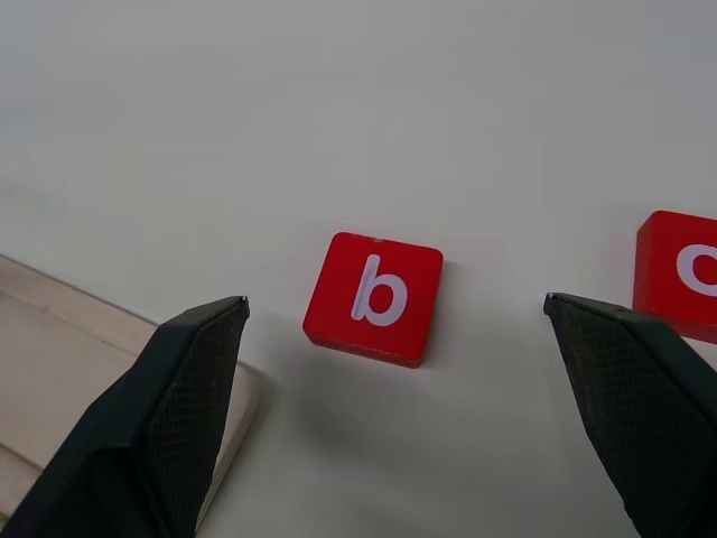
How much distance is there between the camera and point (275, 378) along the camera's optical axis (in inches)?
4.79

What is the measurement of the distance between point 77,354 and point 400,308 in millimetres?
96

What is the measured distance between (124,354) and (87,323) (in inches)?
0.72

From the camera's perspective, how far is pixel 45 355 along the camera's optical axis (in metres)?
0.13

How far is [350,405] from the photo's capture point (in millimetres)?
117

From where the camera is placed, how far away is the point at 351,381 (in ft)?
0.39

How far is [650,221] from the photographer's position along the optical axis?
0.12 m

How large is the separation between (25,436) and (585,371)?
14.1cm

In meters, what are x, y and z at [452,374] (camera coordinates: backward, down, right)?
(-0.117, 0.028, 0.026)

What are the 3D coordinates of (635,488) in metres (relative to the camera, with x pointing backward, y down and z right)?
(-0.069, 0.035, 0.045)

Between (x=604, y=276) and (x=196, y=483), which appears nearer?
(x=196, y=483)

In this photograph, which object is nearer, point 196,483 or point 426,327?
point 196,483

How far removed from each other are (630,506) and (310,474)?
6.9 centimetres

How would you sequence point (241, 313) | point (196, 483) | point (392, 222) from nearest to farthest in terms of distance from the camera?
point (196, 483) → point (241, 313) → point (392, 222)

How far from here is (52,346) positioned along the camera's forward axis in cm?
13.1

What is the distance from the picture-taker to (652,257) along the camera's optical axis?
0.370 ft

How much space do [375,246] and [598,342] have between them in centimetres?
6.1

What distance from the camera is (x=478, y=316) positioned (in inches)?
4.86

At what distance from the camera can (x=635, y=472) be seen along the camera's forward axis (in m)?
0.07

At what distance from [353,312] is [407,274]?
18 mm

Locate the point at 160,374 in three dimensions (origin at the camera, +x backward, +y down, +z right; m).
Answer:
(-0.065, 0.016, -0.028)

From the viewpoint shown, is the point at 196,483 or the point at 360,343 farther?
the point at 360,343

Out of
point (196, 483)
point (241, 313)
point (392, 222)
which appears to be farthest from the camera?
point (392, 222)
